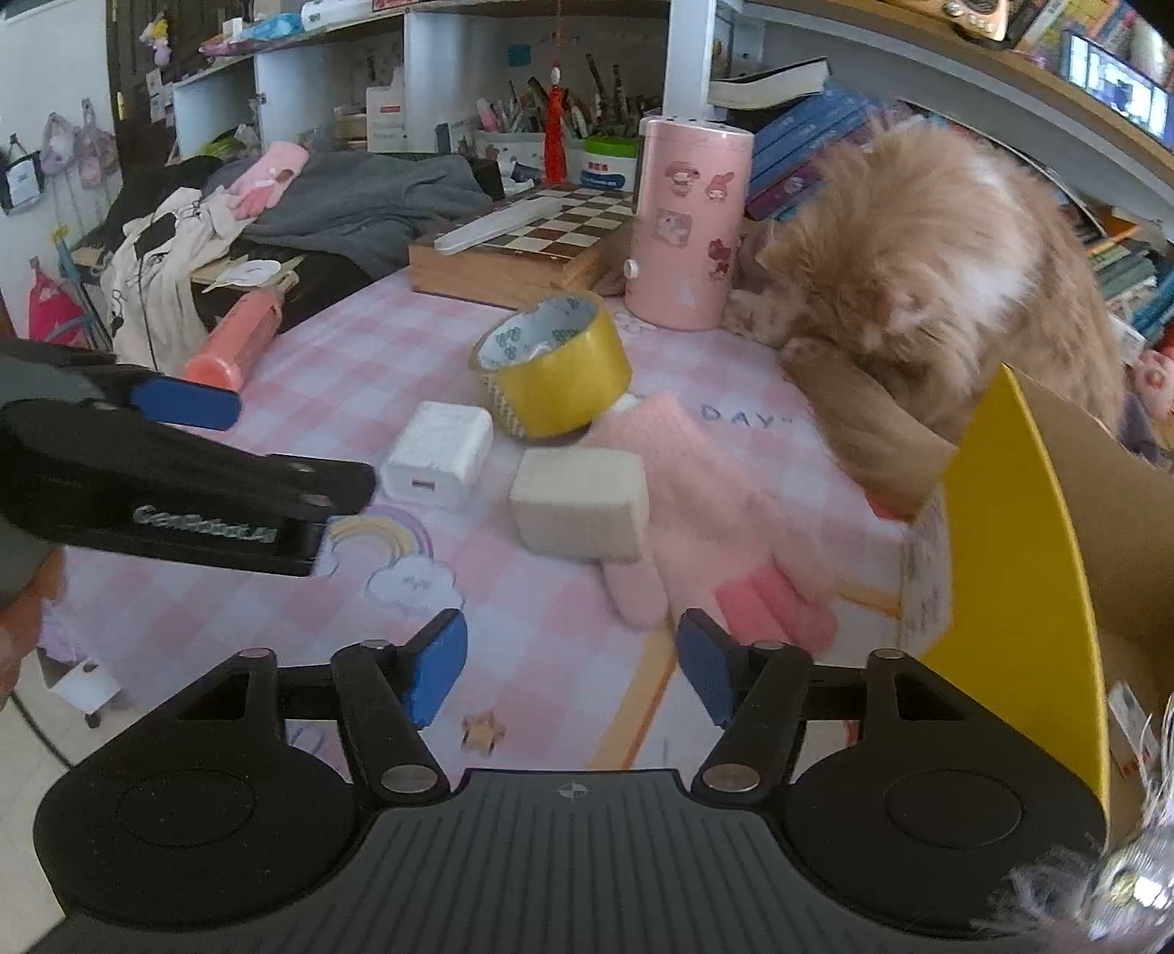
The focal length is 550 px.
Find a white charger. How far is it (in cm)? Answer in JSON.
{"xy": [439, 456], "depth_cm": 25.2}
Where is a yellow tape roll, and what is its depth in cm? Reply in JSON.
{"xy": [555, 368], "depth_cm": 25.6}
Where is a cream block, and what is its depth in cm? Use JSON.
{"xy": [580, 503], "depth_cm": 21.2}
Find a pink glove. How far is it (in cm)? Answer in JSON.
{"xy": [705, 507], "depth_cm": 23.7}
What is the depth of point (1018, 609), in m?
0.12
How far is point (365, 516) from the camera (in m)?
0.26
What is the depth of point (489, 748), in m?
0.18
